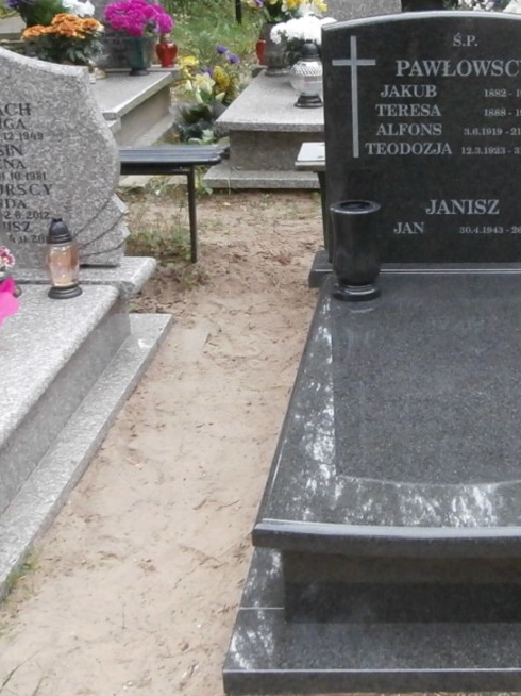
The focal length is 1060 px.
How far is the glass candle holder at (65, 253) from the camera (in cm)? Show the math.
Edge pixels: (60, 218), (64, 298)
Actual span ~ 27.2 cm
Span in pixels = sqrt((64 - 60)**2 + (298 - 218)**2) = 80 px
Depth = focal length * actual span / span in pixels = 1060 * 27.2 / 80 = 360.4 cm
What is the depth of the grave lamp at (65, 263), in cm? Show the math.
Edge pixels: (60, 218), (65, 298)
Actual span ~ 27.1 cm
Span in pixels = sqrt((65 - 60)**2 + (298 - 218)**2) = 80 px
Depth = focal length * actual span / span in pixels = 1060 * 27.1 / 80 = 359.1 cm
